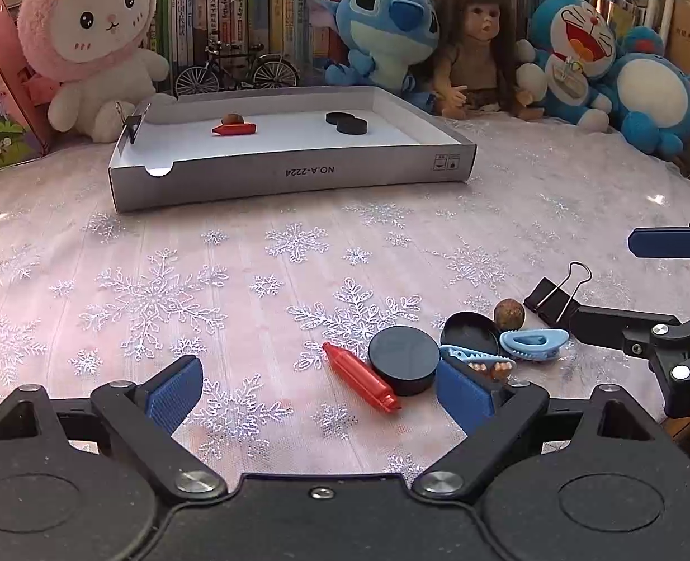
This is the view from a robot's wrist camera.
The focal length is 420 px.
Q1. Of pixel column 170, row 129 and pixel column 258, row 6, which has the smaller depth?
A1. Pixel column 170, row 129

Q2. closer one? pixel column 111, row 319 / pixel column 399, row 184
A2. Pixel column 111, row 319

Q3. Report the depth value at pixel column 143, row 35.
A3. 0.379 meters

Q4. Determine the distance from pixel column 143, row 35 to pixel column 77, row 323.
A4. 0.372 meters

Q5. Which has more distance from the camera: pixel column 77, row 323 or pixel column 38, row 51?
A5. Pixel column 38, row 51

